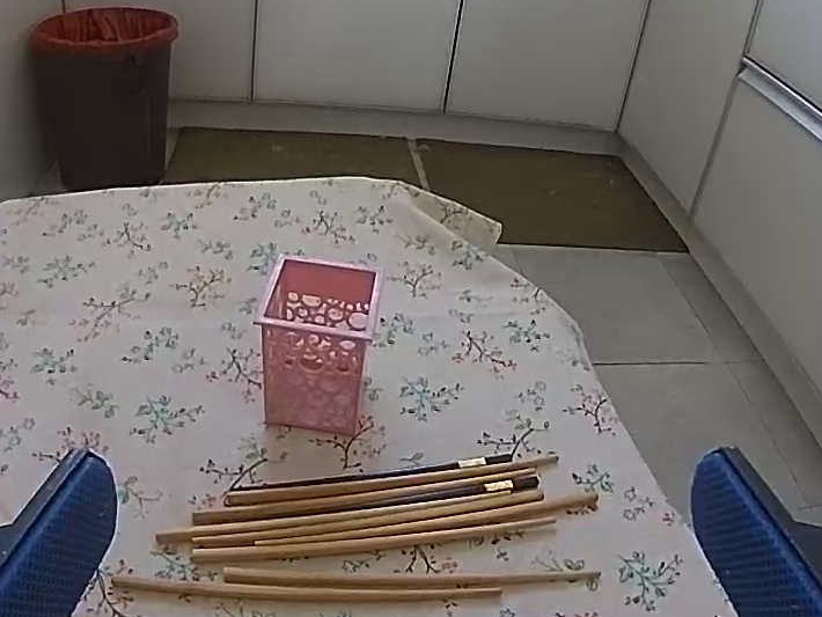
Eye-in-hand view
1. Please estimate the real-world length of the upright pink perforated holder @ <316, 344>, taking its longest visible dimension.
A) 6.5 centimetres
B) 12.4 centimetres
B
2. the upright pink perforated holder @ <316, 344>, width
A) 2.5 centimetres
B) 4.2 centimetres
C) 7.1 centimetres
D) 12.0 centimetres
C
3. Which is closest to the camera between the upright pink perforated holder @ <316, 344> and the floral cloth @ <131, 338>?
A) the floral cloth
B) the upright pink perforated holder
B
